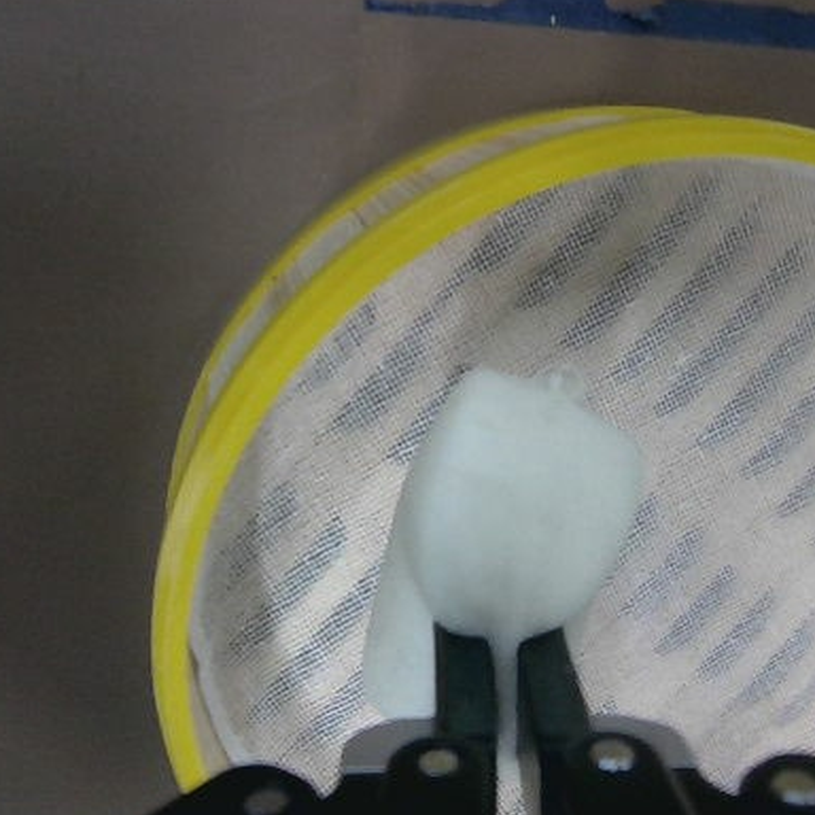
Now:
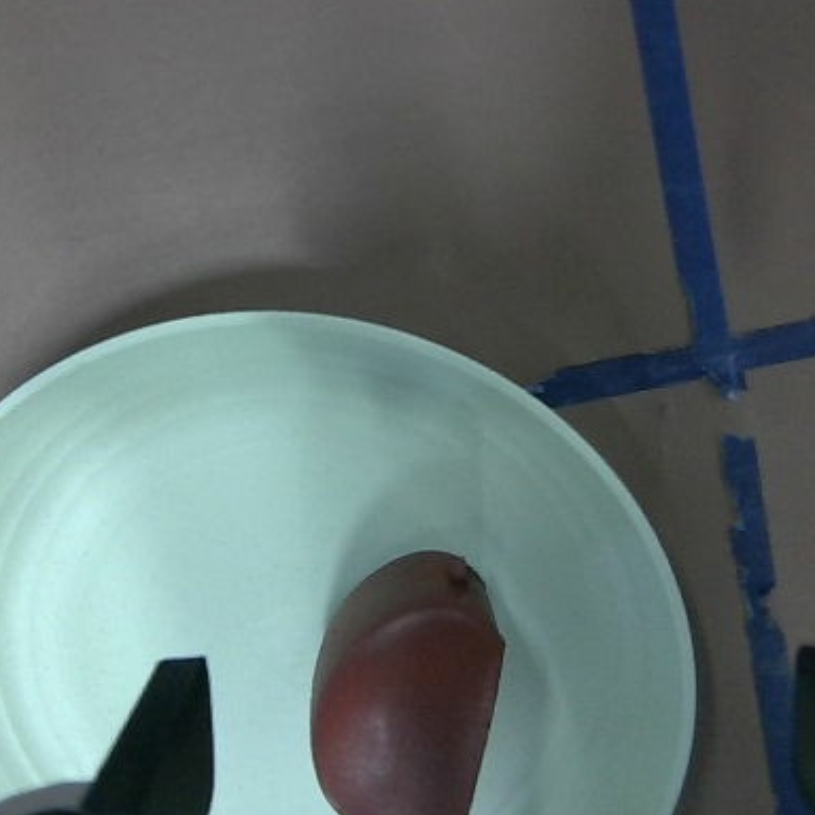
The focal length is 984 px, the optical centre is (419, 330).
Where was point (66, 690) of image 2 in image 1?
out of view
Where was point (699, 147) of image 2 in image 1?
out of view
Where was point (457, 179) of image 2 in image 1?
out of view
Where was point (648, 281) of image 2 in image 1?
out of view
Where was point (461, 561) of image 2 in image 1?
out of view
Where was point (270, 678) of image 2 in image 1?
out of view
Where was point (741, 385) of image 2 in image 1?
out of view
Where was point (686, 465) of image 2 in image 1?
out of view
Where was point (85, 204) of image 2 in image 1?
out of view
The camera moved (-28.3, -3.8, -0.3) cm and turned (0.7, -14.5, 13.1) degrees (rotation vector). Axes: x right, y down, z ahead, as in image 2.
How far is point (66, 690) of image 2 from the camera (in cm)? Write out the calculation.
Match in image 1: out of view, so can't triangulate
Estimated depth ≈ 26.1 cm
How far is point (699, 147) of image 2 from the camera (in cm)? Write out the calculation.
Match in image 1: out of view, so can't triangulate
Estimated depth ≈ 23.7 cm
